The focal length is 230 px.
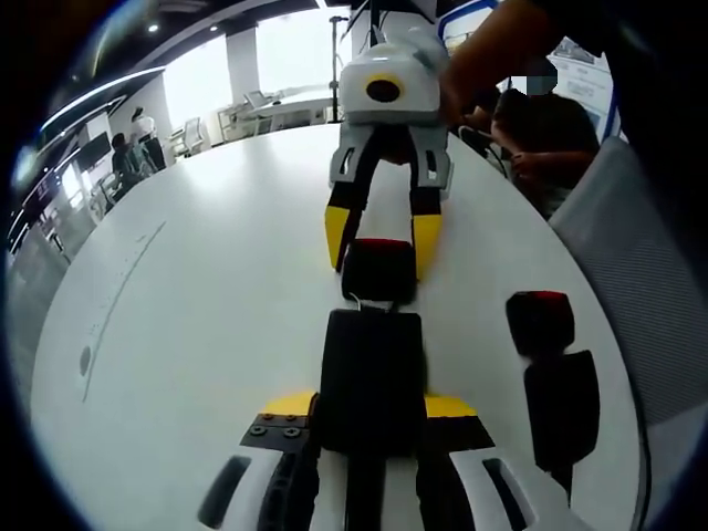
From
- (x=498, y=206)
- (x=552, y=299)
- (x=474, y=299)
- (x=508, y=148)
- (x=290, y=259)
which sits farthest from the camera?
(x=508, y=148)

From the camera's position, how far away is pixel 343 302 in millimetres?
166

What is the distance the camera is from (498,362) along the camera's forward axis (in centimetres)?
13.5

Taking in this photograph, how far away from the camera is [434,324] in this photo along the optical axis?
0.508 ft

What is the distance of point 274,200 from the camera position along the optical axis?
0.260m

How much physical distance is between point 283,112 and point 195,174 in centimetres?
167.2

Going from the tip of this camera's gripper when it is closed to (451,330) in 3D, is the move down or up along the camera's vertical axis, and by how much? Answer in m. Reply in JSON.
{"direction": "up", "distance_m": 0.025}

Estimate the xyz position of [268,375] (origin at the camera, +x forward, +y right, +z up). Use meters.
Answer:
(0.130, -0.060, -0.059)

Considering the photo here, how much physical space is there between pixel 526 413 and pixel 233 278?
24.7cm

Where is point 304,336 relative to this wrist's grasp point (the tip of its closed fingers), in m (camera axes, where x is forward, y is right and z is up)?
(0.033, -0.043, 0.022)

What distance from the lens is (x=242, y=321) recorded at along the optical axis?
0.506ft

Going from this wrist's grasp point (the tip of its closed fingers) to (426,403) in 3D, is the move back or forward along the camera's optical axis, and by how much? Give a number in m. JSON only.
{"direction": "back", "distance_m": 0.024}

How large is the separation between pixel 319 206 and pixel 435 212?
5.42 inches

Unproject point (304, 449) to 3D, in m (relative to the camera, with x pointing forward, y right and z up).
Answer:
(0.061, -0.020, -0.056)

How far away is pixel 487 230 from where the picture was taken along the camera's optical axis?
0.223 m

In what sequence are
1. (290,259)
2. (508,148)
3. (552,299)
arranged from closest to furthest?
(552,299) < (290,259) < (508,148)

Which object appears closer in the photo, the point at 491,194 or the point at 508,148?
the point at 491,194

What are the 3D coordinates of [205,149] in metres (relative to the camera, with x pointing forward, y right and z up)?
(3.020, -2.889, 2.393)

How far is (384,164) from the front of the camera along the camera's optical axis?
1.100 ft

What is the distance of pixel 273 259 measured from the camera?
0.636ft

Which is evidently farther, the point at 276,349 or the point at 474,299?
the point at 474,299

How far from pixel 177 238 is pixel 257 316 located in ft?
0.618

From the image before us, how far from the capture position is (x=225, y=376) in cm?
12.7

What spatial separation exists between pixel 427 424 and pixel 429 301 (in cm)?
10.2

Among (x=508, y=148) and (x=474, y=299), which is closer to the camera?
(x=474, y=299)

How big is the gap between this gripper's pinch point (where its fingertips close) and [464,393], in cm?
5.9

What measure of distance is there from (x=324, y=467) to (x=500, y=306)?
166mm
